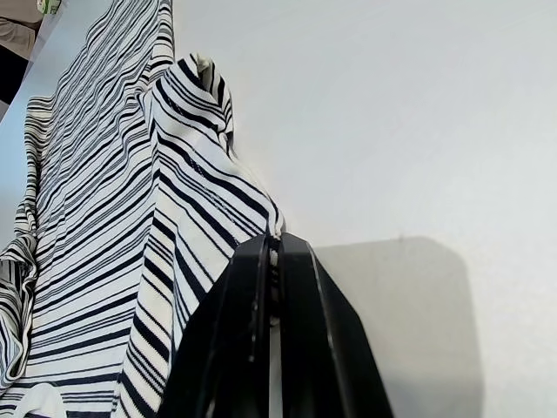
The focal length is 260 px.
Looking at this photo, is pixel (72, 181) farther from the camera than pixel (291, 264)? yep
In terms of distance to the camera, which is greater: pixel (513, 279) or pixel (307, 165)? pixel (307, 165)
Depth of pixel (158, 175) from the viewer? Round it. around 16 centimeters
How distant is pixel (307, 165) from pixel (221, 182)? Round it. around 4 centimeters
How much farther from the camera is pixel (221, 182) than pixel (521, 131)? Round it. around 5 centimeters
